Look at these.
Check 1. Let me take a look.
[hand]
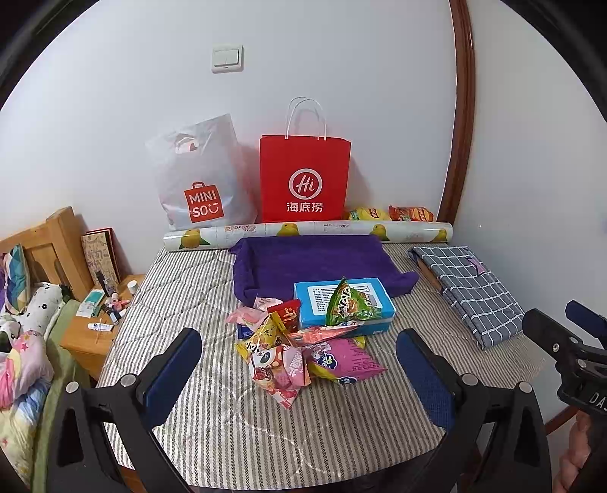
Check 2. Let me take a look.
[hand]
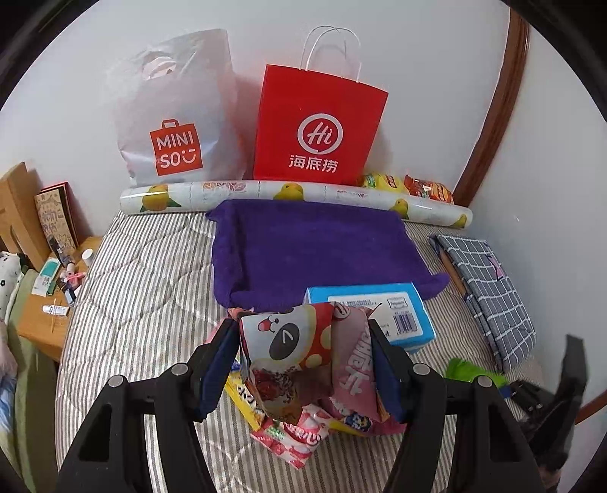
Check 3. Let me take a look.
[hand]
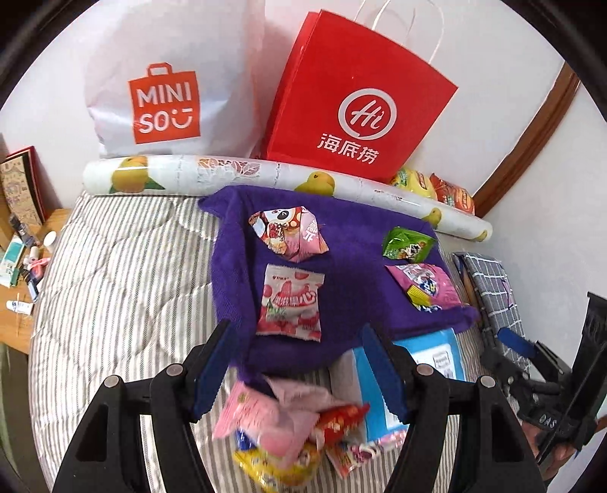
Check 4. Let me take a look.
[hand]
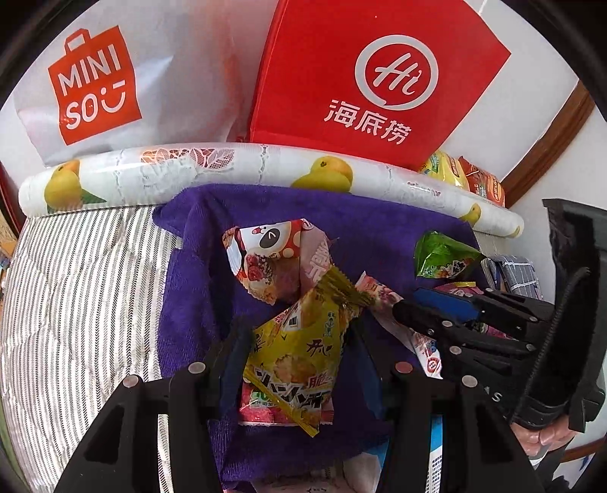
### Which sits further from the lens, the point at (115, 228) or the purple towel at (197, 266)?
point at (115, 228)

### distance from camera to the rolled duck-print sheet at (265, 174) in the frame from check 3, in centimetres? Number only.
27.2

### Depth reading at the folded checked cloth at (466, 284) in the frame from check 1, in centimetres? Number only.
45.6

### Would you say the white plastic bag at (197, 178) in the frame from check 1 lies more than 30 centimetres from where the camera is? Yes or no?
yes

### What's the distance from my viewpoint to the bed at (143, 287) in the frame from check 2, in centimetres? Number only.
28.1

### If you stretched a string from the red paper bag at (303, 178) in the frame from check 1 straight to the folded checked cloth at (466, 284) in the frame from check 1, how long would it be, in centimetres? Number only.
48.5

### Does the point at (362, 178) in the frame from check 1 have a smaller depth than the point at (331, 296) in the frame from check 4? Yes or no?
no

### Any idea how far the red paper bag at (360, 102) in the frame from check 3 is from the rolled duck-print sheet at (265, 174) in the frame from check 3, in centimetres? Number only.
16.0

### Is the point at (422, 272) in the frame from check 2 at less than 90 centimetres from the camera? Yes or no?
yes

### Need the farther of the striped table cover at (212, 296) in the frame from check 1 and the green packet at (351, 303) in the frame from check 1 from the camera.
striped table cover

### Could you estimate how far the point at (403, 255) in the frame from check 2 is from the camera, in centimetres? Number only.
40.9

